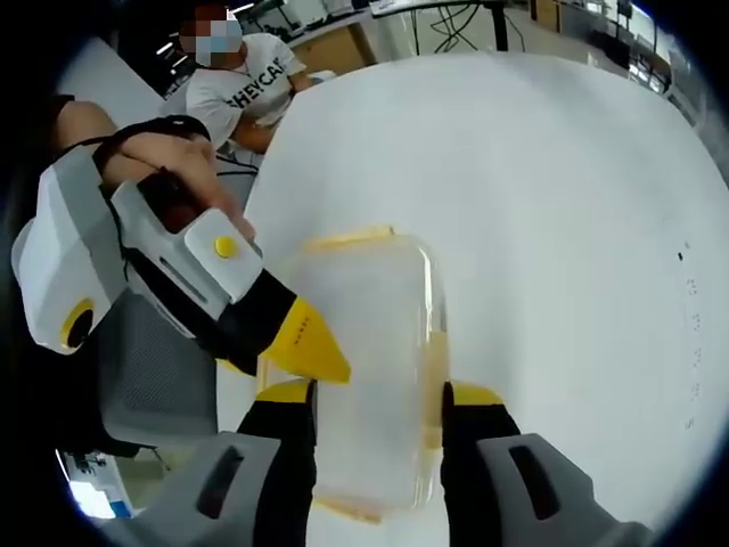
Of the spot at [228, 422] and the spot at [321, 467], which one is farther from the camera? the spot at [228, 422]
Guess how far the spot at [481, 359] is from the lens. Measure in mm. 164 millimeters
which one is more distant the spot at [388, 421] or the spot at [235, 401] the spot at [235, 401]
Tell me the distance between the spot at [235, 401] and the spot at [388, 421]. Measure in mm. 189 millimeters
